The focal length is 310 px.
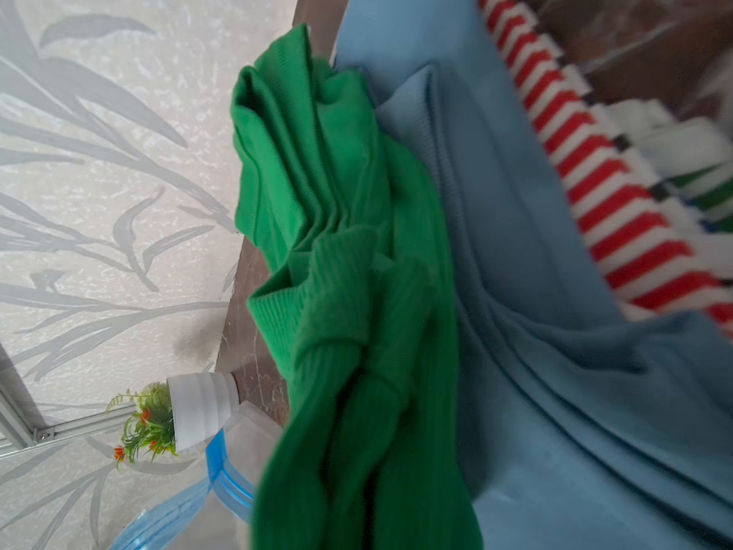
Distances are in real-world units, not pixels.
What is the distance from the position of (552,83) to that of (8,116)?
0.46 metres

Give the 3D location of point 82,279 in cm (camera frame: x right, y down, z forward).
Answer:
(-44.3, 0.6, 43.9)

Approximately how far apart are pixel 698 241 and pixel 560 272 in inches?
1.29

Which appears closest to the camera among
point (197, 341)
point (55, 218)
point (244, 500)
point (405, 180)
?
point (405, 180)

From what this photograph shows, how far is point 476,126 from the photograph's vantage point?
0.419ft

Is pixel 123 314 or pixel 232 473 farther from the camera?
pixel 123 314

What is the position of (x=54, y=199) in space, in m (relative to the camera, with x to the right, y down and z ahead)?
(-0.386, -0.088, 0.345)

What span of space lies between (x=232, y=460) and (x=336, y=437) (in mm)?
189

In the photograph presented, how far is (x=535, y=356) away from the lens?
10.6 cm

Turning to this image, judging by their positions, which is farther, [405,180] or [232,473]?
[232,473]

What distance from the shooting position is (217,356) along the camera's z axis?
0.71 metres

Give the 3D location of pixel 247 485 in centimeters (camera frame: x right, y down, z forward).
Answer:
(-8.2, 13.5, 20.4)

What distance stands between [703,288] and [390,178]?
10.1cm

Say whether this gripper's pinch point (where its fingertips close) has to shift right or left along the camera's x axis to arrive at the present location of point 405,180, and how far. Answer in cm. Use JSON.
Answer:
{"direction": "right", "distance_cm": 2.4}

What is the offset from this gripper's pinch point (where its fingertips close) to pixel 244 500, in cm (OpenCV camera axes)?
(-7.4, 9.2, 10.7)

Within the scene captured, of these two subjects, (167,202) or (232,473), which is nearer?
(232,473)

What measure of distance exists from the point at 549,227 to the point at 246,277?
0.47 metres

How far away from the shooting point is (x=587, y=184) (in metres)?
0.11

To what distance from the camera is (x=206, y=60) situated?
12.86 inches

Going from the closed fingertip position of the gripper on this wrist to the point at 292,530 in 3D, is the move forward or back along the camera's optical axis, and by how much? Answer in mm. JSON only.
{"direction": "back", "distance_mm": 36}

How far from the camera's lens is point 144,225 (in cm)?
42.7

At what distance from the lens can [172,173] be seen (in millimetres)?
395

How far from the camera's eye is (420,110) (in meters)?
0.14

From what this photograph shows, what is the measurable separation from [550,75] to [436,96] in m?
0.04

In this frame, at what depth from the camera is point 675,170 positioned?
0.11 metres

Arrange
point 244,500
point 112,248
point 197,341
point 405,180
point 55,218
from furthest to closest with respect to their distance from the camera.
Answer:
point 197,341, point 112,248, point 55,218, point 244,500, point 405,180

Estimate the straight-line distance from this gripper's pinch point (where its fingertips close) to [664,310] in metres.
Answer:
0.10
